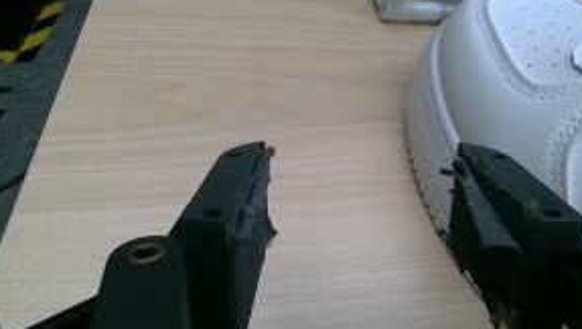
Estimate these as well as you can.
By my estimate, the point at x=420, y=155 is 0.170 meters from the camera.
The point at x=280, y=165 appears at a camera distance of 0.175 meters.
As the crow flies, the point at x=526, y=112 to the point at x=420, y=155 is 0.048 meters.
The estimated distance from the point at x=514, y=185 to the point at x=368, y=191 is 0.091 meters.
The estimated depth of the point at x=293, y=102 from the camera is 0.204 meters.
